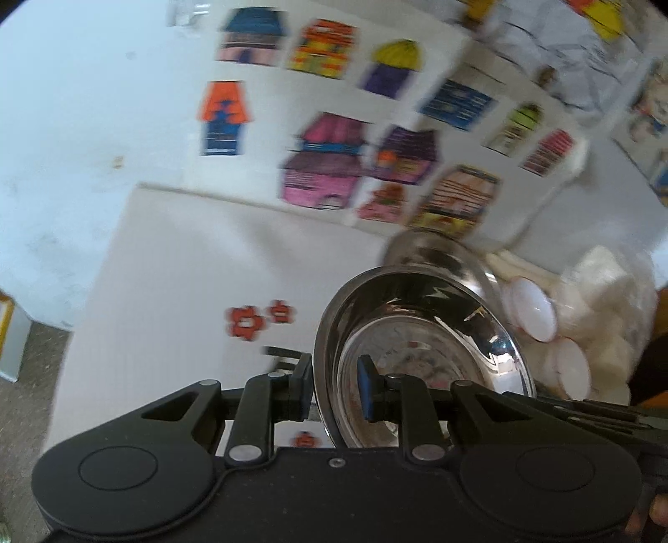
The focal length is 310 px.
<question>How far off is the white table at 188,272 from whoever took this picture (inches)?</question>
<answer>Around 9.9 inches.</answer>
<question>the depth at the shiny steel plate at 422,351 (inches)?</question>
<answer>Around 7.1 inches.</answer>
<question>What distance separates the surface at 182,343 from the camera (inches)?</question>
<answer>Around 8.7 inches.</answer>
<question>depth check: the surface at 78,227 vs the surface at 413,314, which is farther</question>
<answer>The surface at 78,227.</answer>
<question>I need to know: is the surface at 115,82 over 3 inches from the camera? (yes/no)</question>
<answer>Yes.</answer>
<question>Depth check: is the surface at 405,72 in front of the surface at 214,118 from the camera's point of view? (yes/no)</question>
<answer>Yes.</answer>
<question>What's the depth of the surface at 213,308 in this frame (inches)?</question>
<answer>Around 9.6 inches.</answer>
